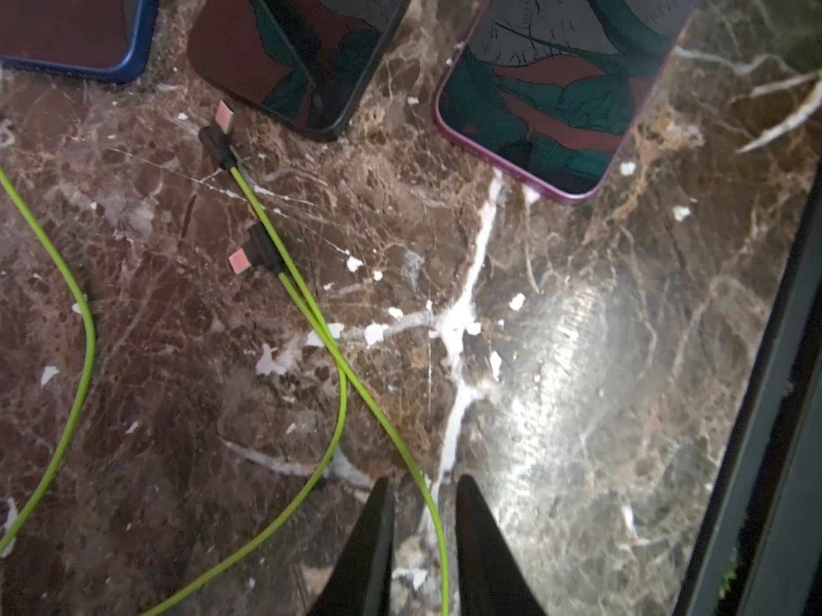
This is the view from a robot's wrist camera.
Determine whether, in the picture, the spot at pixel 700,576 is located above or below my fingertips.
Below

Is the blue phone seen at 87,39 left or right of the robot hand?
Left

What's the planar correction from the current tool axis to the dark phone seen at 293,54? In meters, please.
Left by 0.052 m; up by 0.107 m

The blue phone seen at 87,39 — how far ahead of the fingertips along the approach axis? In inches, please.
About 4.2 in

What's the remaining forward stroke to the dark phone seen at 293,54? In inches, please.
About 4.0 in

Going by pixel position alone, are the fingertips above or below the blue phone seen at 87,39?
Below

